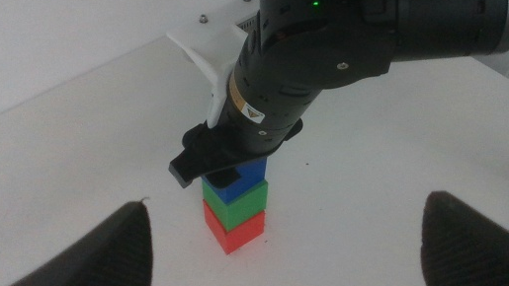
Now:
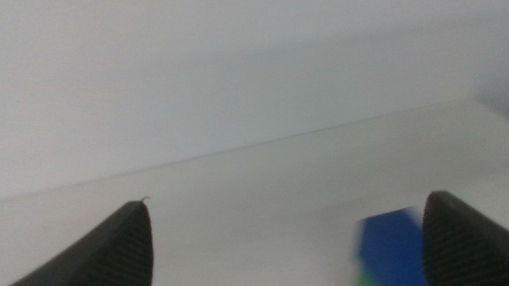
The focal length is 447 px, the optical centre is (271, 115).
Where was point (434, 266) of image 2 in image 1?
on the gripper
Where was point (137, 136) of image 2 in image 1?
out of view
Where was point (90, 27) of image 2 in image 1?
out of view
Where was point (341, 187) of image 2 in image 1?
[202, 88]
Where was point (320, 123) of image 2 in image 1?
[173, 25]
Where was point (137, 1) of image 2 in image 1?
out of view
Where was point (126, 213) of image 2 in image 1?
on the gripper
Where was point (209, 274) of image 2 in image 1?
[87, 203]
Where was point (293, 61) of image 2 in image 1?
out of view
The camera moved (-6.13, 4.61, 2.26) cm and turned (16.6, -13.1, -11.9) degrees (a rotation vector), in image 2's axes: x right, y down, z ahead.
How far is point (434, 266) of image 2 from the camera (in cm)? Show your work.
Same point in image 1: it moves with the camera, so can't triangulate
Depth ≈ 11.2 cm
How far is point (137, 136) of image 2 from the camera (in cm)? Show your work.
Same point in image 1: out of view, so can't triangulate
Depth ≈ 63.0 cm
